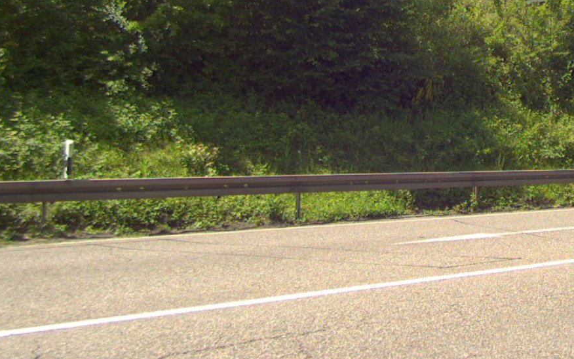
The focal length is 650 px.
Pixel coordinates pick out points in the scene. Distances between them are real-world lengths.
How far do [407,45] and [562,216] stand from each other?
7.14 meters

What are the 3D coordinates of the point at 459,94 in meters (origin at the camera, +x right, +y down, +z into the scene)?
(4.86, -2.32, 17.74)

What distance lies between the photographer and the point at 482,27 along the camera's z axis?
1999 cm

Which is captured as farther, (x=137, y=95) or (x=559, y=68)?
(x=559, y=68)

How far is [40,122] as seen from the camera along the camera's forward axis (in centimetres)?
1272

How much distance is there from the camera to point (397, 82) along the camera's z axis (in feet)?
53.2

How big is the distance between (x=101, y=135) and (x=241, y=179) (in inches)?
129

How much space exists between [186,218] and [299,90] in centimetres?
548

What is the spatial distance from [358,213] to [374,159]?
256 centimetres

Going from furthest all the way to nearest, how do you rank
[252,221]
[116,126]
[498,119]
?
1. [498,119]
2. [116,126]
3. [252,221]

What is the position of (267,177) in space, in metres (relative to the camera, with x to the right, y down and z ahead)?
(-0.31, -0.05, 11.48)

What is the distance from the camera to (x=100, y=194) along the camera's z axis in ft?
34.5

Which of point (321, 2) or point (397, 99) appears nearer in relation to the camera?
point (321, 2)

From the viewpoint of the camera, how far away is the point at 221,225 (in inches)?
433

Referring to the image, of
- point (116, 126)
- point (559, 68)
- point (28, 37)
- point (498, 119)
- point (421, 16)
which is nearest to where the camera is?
point (116, 126)

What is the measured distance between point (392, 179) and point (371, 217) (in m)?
1.44

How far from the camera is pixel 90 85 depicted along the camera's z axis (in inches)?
570

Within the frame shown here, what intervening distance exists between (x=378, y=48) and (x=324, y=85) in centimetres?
171

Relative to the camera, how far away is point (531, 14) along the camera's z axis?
1925cm

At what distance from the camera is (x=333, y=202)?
39.7 feet

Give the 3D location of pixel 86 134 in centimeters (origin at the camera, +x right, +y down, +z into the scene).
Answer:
(-365, -84, 1292)

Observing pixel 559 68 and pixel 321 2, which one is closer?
pixel 321 2

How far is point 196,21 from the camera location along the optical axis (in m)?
14.3
